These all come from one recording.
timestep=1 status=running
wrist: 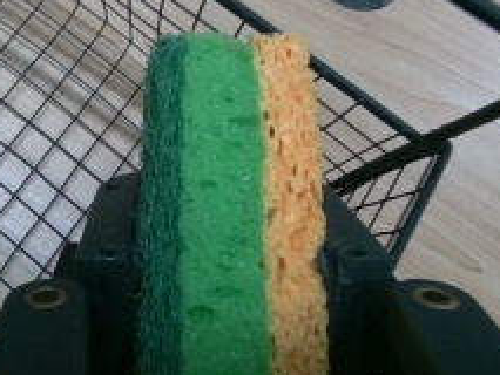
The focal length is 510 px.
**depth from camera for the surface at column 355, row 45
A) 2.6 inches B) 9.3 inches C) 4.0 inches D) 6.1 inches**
B

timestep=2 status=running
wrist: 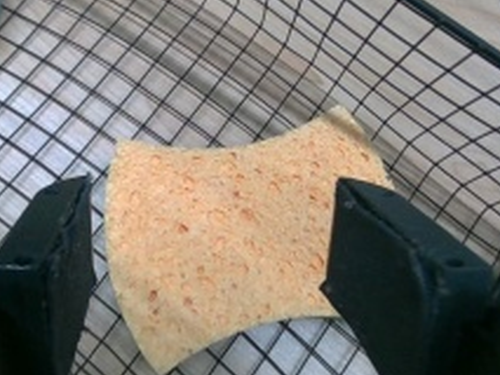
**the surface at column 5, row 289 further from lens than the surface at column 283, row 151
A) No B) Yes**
A

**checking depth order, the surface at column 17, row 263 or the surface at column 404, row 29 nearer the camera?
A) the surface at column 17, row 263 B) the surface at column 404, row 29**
A

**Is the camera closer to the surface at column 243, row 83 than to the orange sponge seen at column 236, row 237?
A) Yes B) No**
B

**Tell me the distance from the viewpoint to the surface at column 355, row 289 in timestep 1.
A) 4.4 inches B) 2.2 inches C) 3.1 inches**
C

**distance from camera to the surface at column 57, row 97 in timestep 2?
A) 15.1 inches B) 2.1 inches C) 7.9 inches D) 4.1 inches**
C

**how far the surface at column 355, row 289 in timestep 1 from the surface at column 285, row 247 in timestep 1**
0.5 inches.

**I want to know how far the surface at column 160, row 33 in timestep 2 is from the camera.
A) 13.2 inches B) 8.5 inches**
B

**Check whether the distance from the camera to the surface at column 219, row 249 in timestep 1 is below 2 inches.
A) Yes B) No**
B

